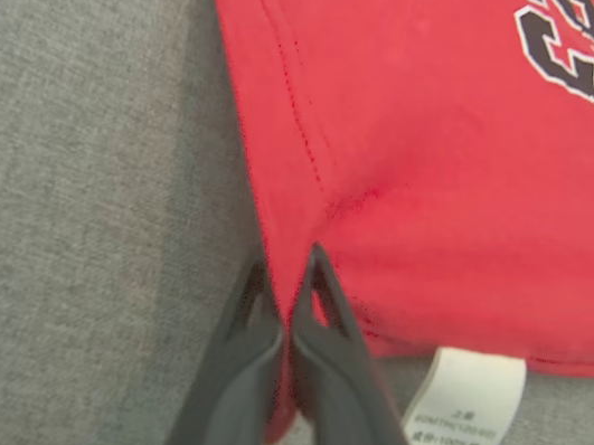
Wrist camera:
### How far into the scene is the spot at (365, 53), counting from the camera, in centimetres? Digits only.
17.1

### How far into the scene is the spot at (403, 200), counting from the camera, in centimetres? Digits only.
15.5

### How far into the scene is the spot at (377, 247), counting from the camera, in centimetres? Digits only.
14.3

